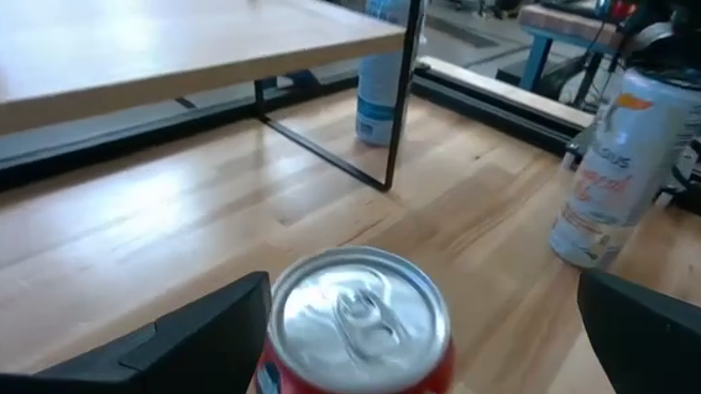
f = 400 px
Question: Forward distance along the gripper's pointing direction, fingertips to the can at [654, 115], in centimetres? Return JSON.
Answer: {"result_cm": 16.3}

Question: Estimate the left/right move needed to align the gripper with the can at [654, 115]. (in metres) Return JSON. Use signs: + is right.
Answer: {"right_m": 0.158}

